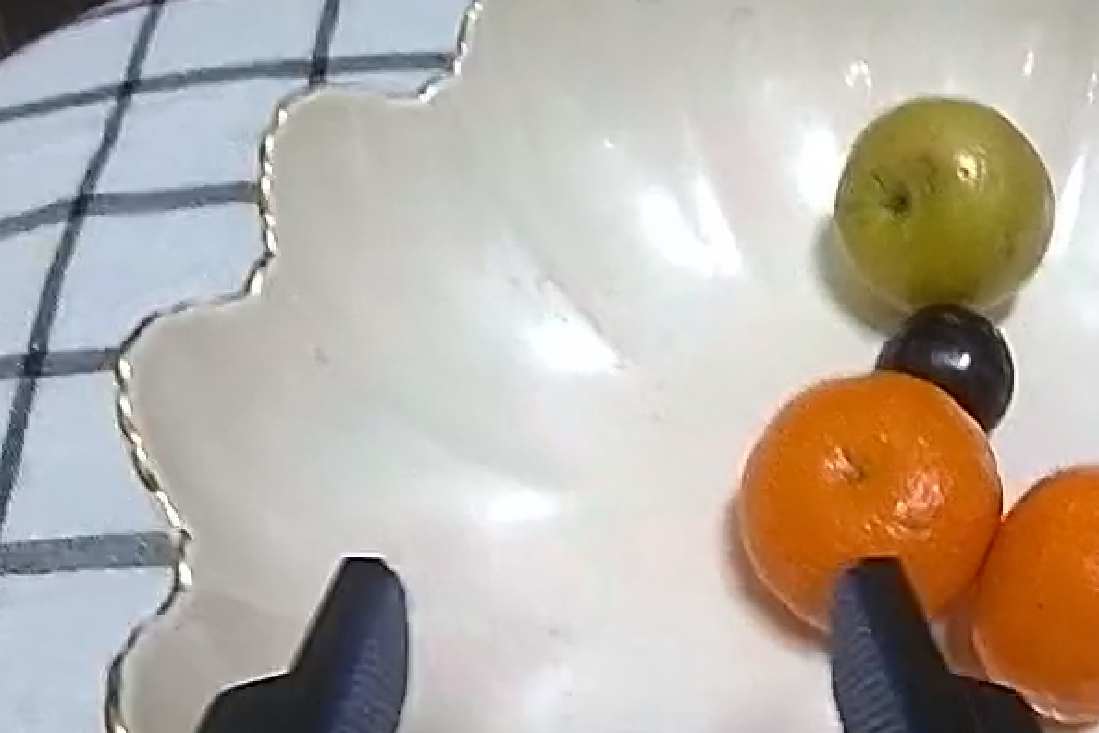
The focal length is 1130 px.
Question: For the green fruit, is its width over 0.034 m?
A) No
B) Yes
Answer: B

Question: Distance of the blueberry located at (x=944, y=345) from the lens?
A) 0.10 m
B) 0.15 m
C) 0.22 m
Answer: C

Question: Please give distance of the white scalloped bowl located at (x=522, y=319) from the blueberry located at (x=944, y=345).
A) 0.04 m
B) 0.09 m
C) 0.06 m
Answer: B

